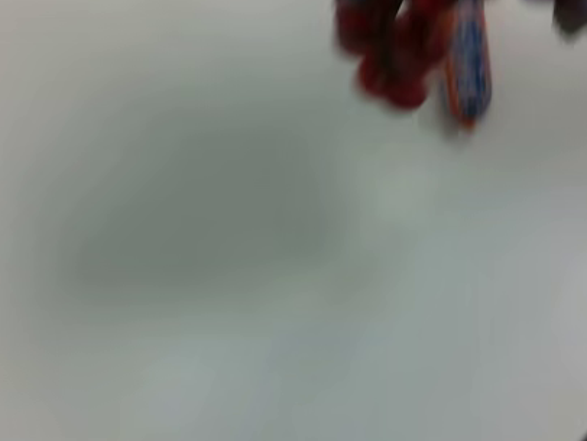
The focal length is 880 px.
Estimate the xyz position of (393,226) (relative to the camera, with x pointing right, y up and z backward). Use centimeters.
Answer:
(5.6, -0.3, -49.2)

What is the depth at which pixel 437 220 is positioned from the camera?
491mm

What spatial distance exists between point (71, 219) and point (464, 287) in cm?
22.3

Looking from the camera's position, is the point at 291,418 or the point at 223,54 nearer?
the point at 291,418

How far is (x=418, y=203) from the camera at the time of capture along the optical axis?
0.495m

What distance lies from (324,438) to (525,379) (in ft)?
0.359

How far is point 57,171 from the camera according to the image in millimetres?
510

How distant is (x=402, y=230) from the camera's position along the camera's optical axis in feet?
1.610

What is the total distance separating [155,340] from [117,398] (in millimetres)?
36

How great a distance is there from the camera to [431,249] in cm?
48.7

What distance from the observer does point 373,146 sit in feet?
1.660

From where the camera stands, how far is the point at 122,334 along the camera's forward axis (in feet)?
1.576

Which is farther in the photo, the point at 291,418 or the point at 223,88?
the point at 223,88

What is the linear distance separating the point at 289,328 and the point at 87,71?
198mm

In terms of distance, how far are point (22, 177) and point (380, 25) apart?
10.45 inches

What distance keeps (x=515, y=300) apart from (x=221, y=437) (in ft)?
0.566

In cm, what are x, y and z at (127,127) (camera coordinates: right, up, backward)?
(-9.7, 5.4, -51.6)

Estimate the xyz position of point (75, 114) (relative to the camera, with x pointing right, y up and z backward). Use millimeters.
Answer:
(-128, 62, -520)

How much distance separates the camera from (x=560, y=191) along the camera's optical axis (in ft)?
1.618

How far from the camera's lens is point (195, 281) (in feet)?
1.599
